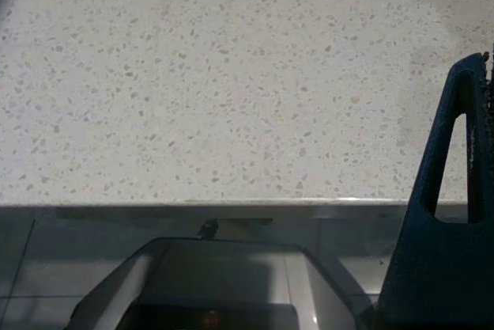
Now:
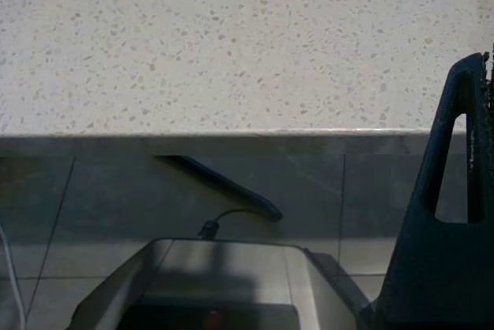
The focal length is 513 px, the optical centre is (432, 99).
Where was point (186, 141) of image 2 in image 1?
[88, 210]
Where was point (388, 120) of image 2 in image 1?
[304, 189]
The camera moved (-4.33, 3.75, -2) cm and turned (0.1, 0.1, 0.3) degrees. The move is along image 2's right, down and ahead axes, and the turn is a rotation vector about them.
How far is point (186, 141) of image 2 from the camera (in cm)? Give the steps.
Same point in image 1: (88, 210)
Lens distortion: small
With the camera's turn undone = (88, 210) rotated by (-0.1, -0.1, -0.3) degrees = (87, 213)
Disparity in x = 87 - 186 = -99 px
Pixels from centre = 87 - 432 = -345 px
Depth = (focal length · move right - pixels from centre · move ahead) / disparity = (513 · (-4.33) - (-345) · (-2)) / (-99) = (-2221.29 - 690) / (-99) = -2911.29 / (-99) = 29.4 cm
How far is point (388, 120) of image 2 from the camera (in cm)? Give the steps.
Same point in image 1: (304, 189)
Lens distortion: small
With the camera's turn undone = (304, 189) rotated by (-0.1, -0.1, -0.3) degrees = (303, 191)
Disparity in x = 303 - 388 = -85 px
Pixels from centre = 303 - 432 = -129 px
Depth = (focal length · move right - pixels from centre · move ahead) / disparity = (513 · (-4.33) - (-129) · (-2)) / (-85) = (-2221.29 - 258) / (-85) = -2479.29 / (-85) = 29.2 cm
